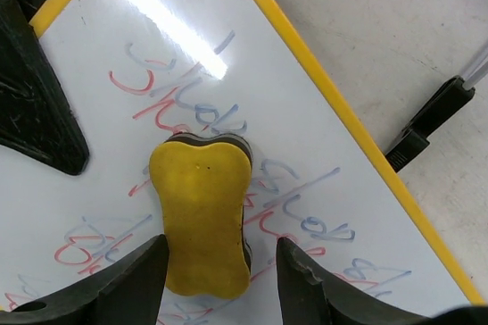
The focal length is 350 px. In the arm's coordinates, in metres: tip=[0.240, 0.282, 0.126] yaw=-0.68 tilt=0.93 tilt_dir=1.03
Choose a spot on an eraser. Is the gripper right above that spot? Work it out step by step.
Eraser: pixel (204, 219)
Spot straight below the gripper: (220, 245)
Offset right in the image: about -0.004 m
Offset up in the image: about 0.011 m
Image right, in the arm's axes = (cos(yaw), sin(yaw)) = (cos(-0.68), sin(-0.68)) = (0.778, -0.629)
Image up, in the arm's axes = (-sin(yaw), cos(yaw)) = (0.629, 0.778)
Move = offset right * image right + offset up * image up = -0.004 * (0.778, -0.629) + 0.011 * (0.629, 0.778) = (0.004, 0.011) m
Target = tip + move = (0.240, 0.282) + (0.004, 0.011) = (0.244, 0.293) m
Distance to move = sqrt(0.004^2 + 0.011^2) = 0.012 m
Lined up (within 0.02 m)? 0.012 < 0.02, so yes
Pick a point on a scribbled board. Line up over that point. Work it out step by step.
Scribbled board: pixel (334, 157)
Spot straight below the gripper: (220, 245)
Offset right in the image: about 0.048 m
Offset up in the image: about 0.038 m
Image right, in the arm's axes = (cos(yaw), sin(yaw)) = (cos(-0.68), sin(-0.68)) = (0.778, -0.629)
Image up, in the arm's axes = (-sin(yaw), cos(yaw)) = (0.629, 0.778)
Move = offset right * image right + offset up * image up = 0.048 * (0.778, -0.629) + 0.038 * (0.629, 0.778) = (0.061, -0.001) m
Target = tip + move = (0.240, 0.282) + (0.061, -0.001) = (0.301, 0.281) m
Distance to move = sqrt(0.061^2 + (-0.001)^2) = 0.061 m
Lined up before moving (within 0.02 m)? 0.061 >= 0.02, so no
